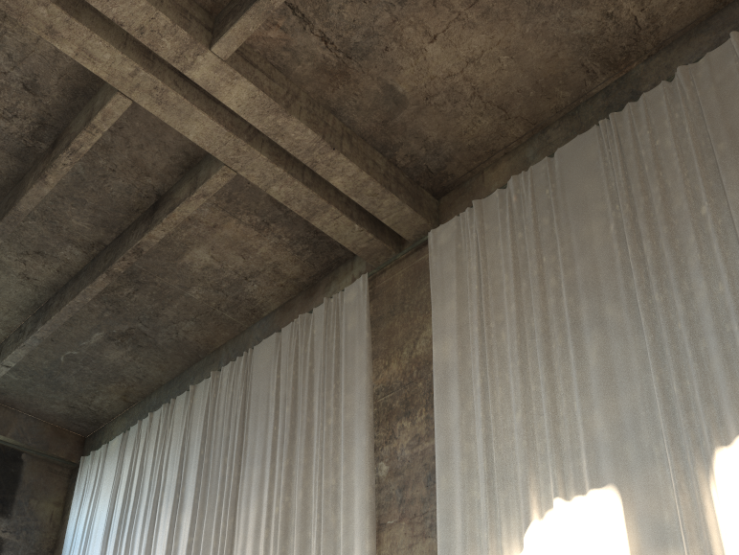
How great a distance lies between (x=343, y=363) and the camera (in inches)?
431

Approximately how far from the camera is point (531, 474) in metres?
7.81

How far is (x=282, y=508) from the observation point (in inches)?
406

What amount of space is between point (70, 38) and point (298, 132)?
8.20 ft

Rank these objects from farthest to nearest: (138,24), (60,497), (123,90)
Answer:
1. (60,497)
2. (123,90)
3. (138,24)

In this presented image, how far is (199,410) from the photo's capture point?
13.2 m

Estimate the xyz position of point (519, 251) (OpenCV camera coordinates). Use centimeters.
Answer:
(167, -28, 955)

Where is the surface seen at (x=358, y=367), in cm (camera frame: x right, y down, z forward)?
(-14, 114, 1067)

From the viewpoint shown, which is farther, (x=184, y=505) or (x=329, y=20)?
(x=184, y=505)

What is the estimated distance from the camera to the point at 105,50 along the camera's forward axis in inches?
362

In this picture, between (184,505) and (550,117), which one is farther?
(184,505)

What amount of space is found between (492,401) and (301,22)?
451cm

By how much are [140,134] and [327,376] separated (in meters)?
3.74

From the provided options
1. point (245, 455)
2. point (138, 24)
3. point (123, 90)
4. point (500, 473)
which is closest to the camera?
point (500, 473)

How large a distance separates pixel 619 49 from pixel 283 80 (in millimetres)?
3730

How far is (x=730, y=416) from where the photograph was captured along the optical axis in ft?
21.8

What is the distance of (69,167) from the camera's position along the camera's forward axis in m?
10.4

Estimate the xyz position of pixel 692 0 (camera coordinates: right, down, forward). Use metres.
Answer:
(3.36, -2.83, 9.29)

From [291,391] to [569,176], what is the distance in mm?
4634

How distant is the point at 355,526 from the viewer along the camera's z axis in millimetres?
9255

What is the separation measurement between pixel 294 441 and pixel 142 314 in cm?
387

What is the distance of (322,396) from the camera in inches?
428

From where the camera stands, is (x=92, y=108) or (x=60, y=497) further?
(x=60, y=497)
